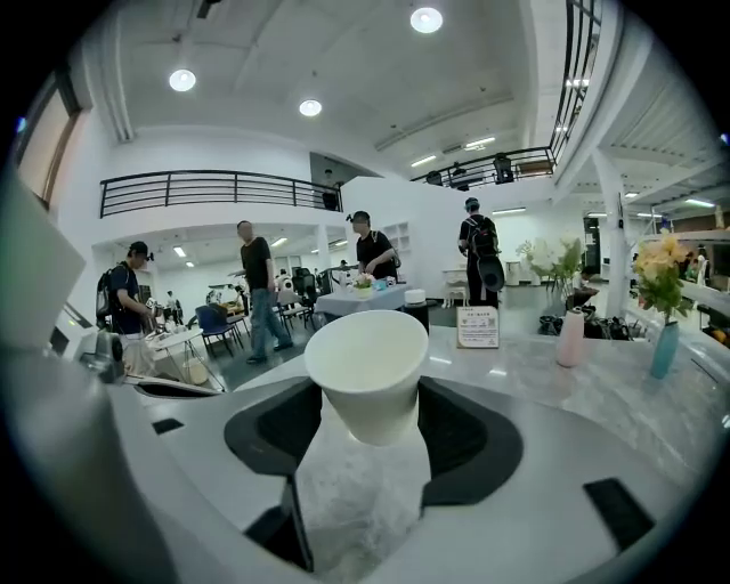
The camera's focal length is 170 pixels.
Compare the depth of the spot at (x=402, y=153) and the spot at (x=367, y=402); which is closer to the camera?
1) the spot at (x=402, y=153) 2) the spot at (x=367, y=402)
2
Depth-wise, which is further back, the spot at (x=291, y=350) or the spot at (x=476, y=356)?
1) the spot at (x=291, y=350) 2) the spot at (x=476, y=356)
1
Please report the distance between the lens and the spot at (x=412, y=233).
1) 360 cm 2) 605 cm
1
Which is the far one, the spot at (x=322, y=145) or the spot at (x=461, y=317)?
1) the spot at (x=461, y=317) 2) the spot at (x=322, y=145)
2
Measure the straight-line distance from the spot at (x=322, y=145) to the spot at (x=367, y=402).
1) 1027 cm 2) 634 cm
2
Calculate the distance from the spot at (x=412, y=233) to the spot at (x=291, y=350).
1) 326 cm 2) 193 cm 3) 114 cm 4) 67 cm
1
